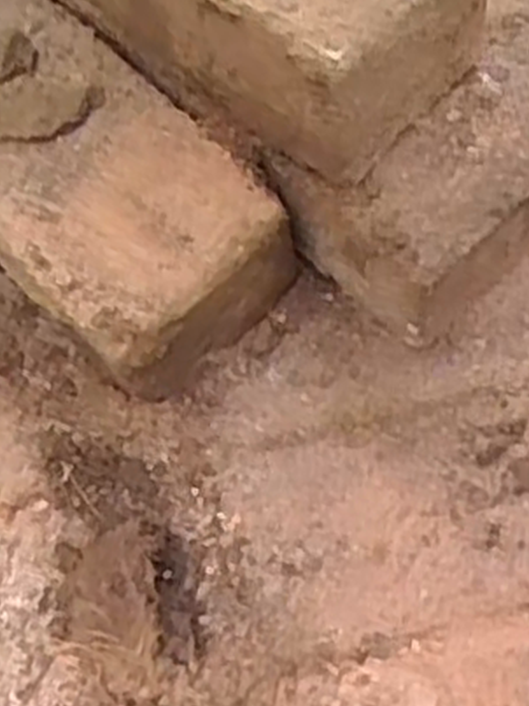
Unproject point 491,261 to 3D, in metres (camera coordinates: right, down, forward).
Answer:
(0.104, -0.042, 0.477)

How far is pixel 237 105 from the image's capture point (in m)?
0.467

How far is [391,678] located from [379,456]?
0.102 meters

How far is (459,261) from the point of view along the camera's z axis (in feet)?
1.487

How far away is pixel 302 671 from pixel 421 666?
0.052 metres

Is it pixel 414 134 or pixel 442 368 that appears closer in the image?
pixel 414 134

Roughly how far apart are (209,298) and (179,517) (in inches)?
4.11

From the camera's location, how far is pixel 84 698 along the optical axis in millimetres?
468

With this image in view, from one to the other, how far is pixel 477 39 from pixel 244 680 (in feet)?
0.991

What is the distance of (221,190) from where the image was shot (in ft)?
1.549

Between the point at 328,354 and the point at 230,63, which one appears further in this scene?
the point at 328,354

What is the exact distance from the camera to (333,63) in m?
0.393

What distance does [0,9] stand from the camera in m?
0.525

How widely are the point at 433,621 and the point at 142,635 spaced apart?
0.128m

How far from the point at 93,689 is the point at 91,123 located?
25.3 centimetres

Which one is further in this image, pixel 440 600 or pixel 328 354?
pixel 328 354

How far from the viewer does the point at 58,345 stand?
53.8 cm

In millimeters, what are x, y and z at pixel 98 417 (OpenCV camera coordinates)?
(-78, 31, 508)

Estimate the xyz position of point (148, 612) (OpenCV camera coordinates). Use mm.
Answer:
(-49, 110, 456)

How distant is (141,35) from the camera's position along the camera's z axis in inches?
19.08

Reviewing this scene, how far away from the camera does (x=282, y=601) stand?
47.8 centimetres
